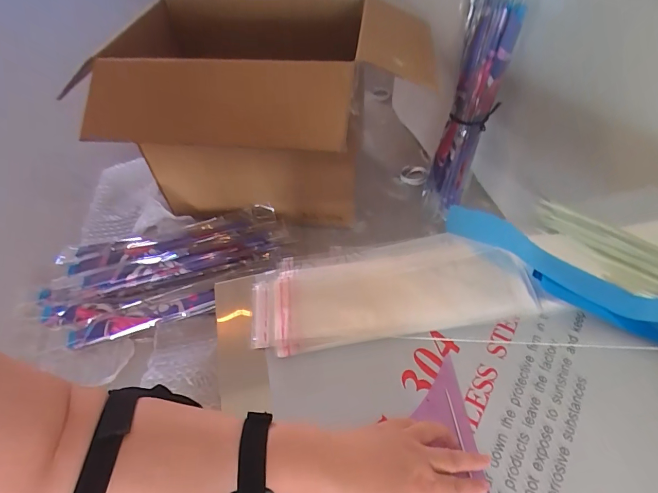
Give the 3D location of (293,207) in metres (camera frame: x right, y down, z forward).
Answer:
(-0.106, -0.117, 1.141)

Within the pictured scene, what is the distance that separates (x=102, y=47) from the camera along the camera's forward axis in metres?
0.834

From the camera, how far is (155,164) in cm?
105.6

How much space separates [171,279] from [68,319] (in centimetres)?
27.7

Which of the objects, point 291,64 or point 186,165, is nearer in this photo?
point 291,64

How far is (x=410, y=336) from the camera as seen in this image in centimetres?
46.3

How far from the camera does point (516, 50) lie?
0.905 m

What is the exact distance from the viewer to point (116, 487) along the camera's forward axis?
0.279 meters

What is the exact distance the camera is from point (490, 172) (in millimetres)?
1156

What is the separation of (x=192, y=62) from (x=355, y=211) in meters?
0.579

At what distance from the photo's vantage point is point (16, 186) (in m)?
1.218

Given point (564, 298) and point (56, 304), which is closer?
point (564, 298)

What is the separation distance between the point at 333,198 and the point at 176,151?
435 mm

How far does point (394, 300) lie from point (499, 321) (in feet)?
0.431

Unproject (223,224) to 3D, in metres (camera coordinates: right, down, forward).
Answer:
(-0.309, -0.064, 1.128)

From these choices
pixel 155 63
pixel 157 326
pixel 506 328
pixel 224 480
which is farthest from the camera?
pixel 157 326

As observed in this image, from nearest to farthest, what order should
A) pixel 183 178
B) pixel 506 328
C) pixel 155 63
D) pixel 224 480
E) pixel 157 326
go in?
pixel 224 480, pixel 506 328, pixel 155 63, pixel 157 326, pixel 183 178

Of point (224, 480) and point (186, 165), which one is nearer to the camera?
point (224, 480)

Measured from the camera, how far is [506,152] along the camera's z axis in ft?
3.638

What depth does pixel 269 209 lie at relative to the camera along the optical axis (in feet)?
3.672

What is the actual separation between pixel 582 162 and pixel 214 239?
1.061m

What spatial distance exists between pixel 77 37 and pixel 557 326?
1.043 meters

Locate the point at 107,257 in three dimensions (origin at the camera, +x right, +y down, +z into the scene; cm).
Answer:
(-63.8, 3.0, 110.7)
